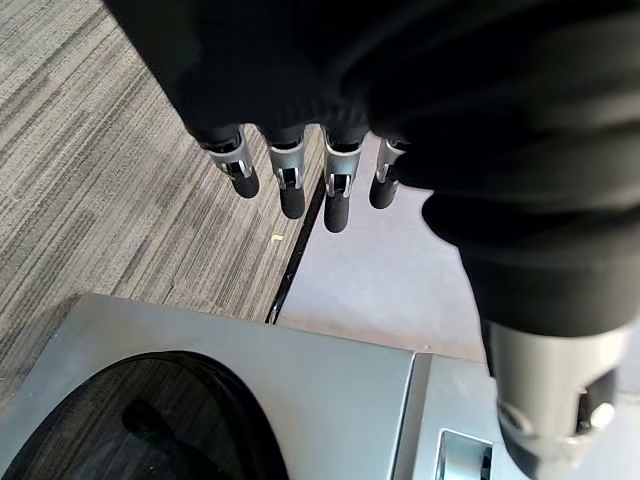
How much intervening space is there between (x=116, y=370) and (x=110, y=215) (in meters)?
0.431

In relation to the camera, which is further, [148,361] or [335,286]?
[335,286]

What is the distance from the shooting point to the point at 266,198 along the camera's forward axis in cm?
101.3

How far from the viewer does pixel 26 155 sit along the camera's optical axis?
0.543 metres

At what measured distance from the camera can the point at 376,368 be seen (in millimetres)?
253

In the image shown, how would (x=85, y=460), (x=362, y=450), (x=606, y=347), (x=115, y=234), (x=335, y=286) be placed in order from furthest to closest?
(x=335, y=286), (x=115, y=234), (x=85, y=460), (x=362, y=450), (x=606, y=347)

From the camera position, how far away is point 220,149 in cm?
13.0

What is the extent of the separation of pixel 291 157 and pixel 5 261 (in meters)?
0.663

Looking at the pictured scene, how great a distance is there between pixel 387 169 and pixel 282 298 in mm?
846

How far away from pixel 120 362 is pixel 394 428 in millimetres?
314

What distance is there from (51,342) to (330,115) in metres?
0.574

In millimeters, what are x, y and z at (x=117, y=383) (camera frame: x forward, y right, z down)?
(342, -228, 136)

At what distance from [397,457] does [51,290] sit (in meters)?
0.674

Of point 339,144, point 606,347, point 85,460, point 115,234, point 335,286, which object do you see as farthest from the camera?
point 335,286

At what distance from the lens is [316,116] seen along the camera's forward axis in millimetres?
78

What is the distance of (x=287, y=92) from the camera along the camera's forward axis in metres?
0.070

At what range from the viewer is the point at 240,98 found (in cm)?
7.6

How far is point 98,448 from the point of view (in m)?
0.313

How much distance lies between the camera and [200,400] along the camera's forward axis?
28.5 centimetres

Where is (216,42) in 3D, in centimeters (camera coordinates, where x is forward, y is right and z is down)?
(6.2, -2.2, -4.3)

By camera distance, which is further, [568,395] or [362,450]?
[362,450]

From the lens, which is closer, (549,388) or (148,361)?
(549,388)

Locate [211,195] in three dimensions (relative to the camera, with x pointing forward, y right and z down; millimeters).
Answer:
(851, -313, -173)
